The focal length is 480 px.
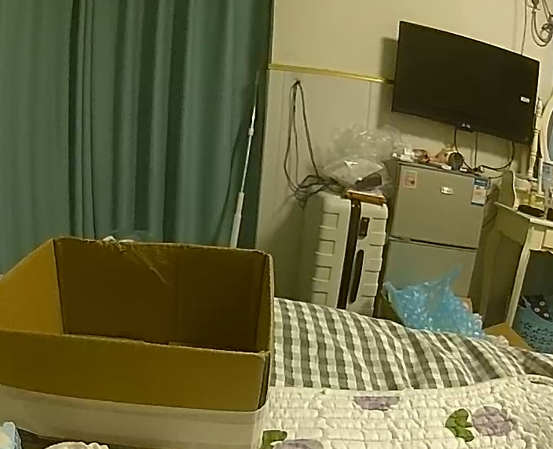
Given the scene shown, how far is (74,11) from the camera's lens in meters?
1.954

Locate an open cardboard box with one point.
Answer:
(121,343)

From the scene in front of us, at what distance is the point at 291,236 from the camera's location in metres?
2.219

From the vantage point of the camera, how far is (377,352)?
19.94 inches

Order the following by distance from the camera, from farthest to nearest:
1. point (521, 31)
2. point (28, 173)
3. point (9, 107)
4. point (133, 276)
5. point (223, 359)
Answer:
point (521, 31) > point (28, 173) > point (9, 107) > point (133, 276) > point (223, 359)

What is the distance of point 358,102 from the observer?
2.114 metres

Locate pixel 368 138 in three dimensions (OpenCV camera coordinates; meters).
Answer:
(0.398, -0.378, 2.057)

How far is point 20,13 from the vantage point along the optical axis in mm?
1511

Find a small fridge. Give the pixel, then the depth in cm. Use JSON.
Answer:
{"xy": [431, 217], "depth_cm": 182.5}

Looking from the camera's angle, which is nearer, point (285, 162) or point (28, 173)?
point (28, 173)

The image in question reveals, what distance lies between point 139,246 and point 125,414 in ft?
0.627

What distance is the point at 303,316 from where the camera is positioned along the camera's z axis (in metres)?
0.547

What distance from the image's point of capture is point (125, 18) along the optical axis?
2046 millimetres

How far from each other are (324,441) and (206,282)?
0.602 feet

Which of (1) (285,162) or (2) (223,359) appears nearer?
(2) (223,359)

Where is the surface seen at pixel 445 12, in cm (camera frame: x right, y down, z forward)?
(80.8, -101.8, 202.8)

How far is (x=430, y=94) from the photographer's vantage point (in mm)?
2053

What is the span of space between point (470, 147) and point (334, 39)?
30.47 inches

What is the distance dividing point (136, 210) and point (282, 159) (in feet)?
2.379
